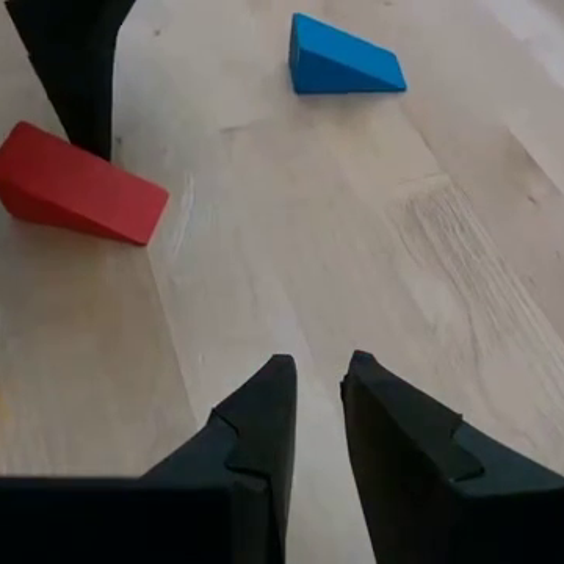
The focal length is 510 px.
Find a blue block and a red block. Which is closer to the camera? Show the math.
Blue block: at (340, 65), depth ≈ 24.8 cm
Red block: at (61, 188), depth ≈ 19.6 cm
Compare the depths: 19.6 < 24.8
Closer: red block
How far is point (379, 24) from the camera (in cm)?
29.7
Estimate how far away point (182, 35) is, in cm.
28.2
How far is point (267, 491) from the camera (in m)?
0.055
